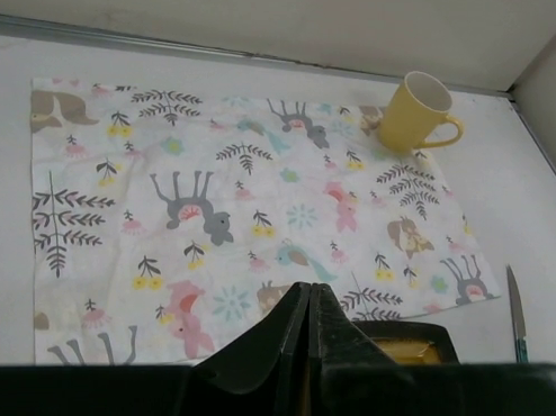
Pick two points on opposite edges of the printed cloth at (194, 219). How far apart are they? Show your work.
Physical size ≈ 54.9 cm
Edge pixels: (33, 222), (464, 216)
Size in the image = √((464 - 33)² + (222 - 216)²) = 431 px
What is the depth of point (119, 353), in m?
0.385
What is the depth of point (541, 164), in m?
0.844
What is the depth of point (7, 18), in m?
0.522
